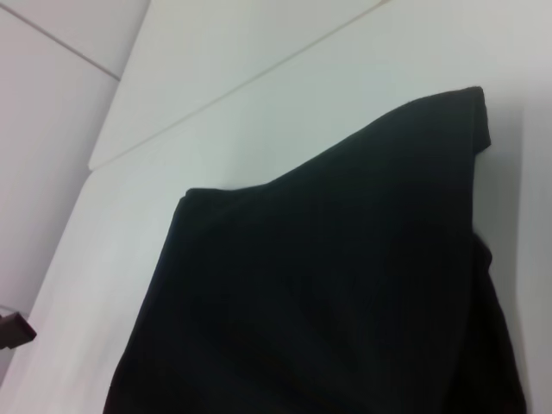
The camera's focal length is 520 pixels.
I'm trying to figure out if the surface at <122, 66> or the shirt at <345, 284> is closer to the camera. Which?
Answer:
The shirt at <345, 284>
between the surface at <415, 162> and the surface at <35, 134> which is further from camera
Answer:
The surface at <35, 134>
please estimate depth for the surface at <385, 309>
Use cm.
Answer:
24.6 cm
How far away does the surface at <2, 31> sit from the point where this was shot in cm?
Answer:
75.2 cm
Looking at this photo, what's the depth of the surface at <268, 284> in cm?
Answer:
32.3 cm
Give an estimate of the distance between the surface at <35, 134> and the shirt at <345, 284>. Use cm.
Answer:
65.6 cm
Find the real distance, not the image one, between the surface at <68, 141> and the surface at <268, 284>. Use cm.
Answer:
60.0 cm
